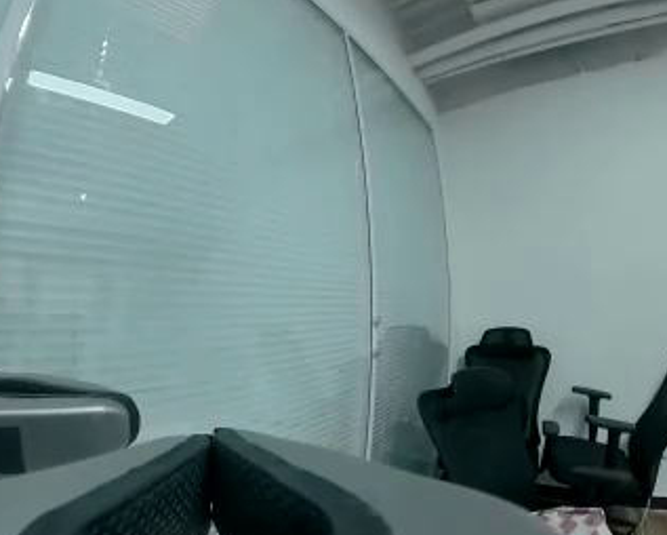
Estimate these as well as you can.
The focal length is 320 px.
Checking: how far is pixel [484, 378] from my camera right now? A rough figure will do.
About 1.3m from the camera.

Along the viewing direction, how far away is pixel [417, 127]? A rough figure will do.
Roughly 1.8m from the viewpoint.

What's the range from the camera to pixel [179, 57]? A rough figure will do.
About 0.5m.

